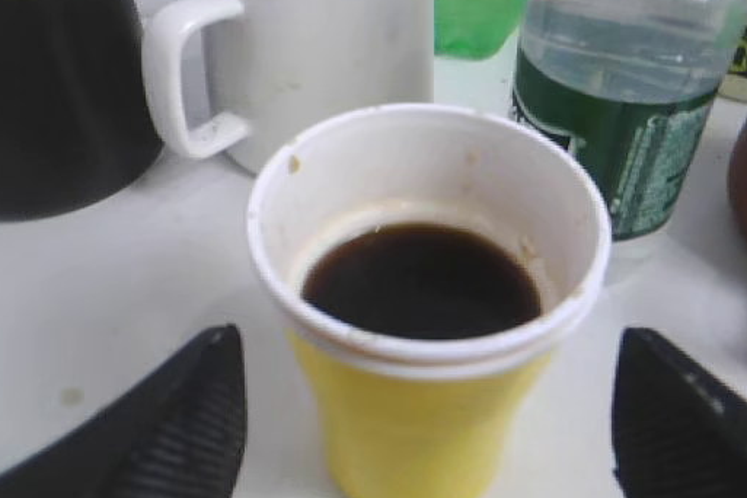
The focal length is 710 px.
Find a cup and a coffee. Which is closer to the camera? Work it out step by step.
Cup: pixel (411, 431), depth ≈ 14.1 cm
Coffee: pixel (418, 281), depth ≈ 16.2 cm
Depths: 14.1 < 16.2
Answer: cup
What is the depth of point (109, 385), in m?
0.201
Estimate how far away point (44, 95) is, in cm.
23.1
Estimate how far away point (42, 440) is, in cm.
18.7
